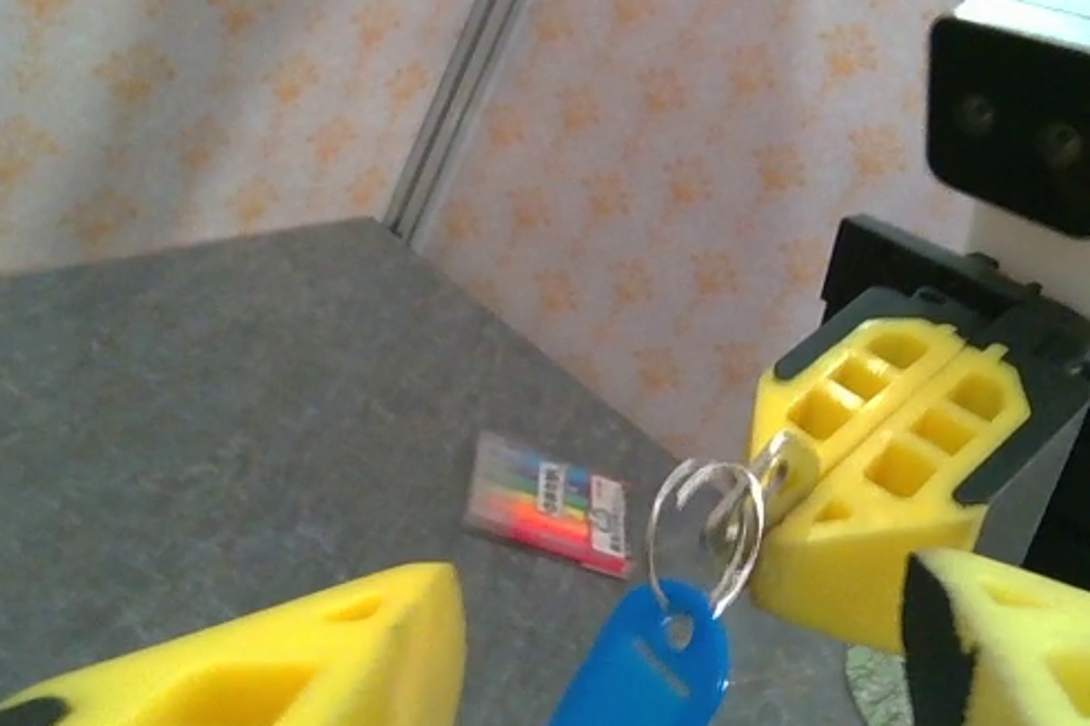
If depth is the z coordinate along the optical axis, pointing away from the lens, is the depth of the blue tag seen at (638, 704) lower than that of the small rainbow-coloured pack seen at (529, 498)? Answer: yes
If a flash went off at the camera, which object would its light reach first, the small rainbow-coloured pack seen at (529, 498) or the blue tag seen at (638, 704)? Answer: the blue tag
